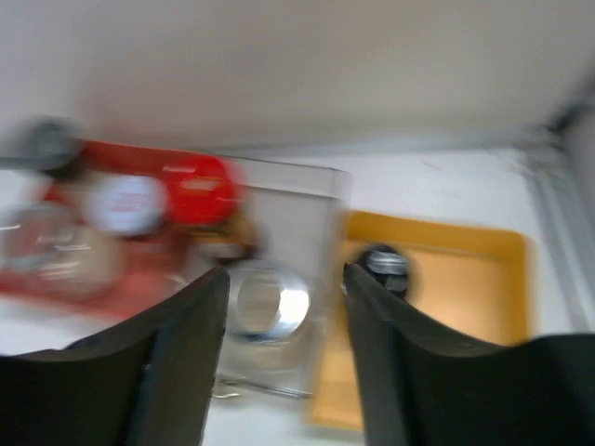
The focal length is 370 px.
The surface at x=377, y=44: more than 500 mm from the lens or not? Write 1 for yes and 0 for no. 0
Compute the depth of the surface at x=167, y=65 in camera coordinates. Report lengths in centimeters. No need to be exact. 38 cm
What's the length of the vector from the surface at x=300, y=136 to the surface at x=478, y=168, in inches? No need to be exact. 9 in
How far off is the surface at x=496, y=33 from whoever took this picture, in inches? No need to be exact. 14 in
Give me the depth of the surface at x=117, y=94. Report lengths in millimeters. 411 mm
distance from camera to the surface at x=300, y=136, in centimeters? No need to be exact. 48 cm
